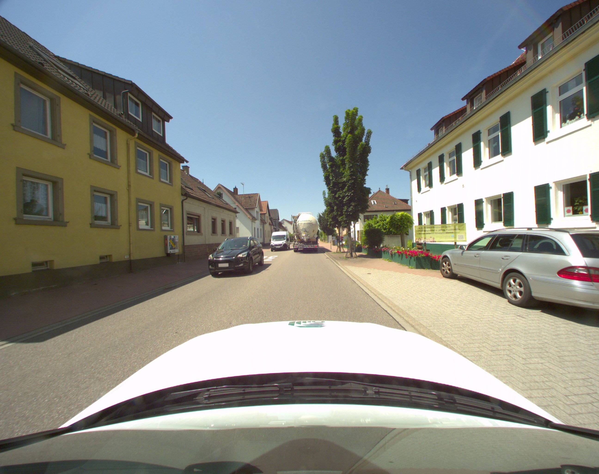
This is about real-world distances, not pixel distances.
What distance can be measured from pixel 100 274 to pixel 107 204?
2.92 metres

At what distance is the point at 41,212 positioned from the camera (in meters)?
7.77

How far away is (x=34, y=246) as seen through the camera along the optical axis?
6835mm

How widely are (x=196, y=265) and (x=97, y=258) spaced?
4909 millimetres

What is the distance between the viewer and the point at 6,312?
5095mm

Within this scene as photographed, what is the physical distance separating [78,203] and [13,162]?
2015mm

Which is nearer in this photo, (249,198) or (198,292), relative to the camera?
(198,292)

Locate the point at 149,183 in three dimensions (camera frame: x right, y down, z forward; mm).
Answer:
(-8249, -2757, 11980)

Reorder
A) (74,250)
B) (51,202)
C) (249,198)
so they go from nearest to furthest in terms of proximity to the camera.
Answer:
(51,202) < (74,250) < (249,198)

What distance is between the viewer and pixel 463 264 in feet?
20.0

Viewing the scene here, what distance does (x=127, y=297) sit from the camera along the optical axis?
6.40 m

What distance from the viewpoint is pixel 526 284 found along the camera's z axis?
13.2ft

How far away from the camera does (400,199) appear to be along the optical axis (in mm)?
44561

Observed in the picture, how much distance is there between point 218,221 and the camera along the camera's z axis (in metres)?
21.2

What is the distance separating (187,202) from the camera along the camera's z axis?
15592 mm

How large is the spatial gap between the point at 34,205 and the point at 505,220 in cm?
1888

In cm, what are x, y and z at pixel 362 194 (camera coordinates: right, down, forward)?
(356, -246, 1353)

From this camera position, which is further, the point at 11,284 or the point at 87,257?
the point at 87,257

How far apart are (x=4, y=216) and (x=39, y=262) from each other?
1.74 m

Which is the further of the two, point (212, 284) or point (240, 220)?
point (240, 220)

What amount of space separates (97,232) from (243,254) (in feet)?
18.7

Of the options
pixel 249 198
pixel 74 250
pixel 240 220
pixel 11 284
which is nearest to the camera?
pixel 11 284

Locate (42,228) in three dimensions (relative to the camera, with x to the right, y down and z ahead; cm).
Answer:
(-822, -23, 705)
